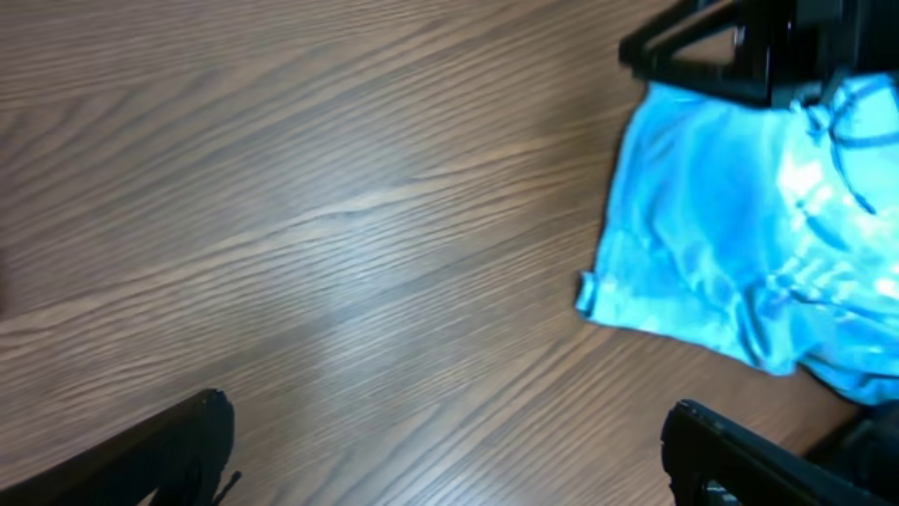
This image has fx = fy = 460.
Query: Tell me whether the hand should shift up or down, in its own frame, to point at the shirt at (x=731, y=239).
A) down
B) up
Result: A
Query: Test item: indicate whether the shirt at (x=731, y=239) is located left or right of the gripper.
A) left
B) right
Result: B
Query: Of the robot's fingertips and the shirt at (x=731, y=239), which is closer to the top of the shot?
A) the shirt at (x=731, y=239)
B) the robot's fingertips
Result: A
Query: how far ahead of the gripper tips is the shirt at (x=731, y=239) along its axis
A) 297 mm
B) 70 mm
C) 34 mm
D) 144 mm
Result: A
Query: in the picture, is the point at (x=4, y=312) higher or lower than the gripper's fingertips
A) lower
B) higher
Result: B
